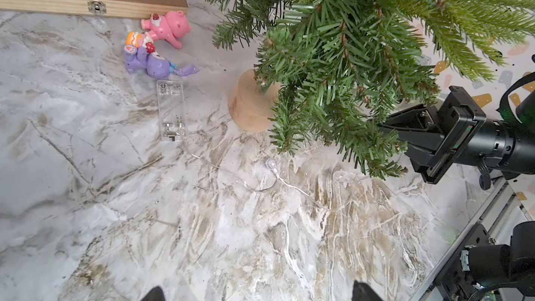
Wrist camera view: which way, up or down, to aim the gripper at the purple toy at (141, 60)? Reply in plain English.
Up, in the image.
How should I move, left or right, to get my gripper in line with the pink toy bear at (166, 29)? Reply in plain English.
I'd say left.
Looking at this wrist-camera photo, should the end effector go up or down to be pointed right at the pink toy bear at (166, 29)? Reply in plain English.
Nudge it up.
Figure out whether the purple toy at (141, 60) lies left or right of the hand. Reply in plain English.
From what I can see, left.
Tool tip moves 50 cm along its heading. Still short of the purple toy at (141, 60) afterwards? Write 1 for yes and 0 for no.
0
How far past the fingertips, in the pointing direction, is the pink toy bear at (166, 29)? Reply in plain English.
I'd say 33.8 cm.
